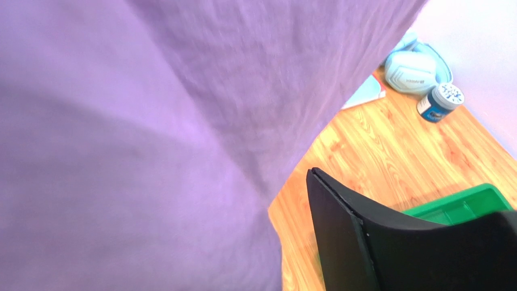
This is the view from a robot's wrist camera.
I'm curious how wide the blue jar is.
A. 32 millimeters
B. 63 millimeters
B
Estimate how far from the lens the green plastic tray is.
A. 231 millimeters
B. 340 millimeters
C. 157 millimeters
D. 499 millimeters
D
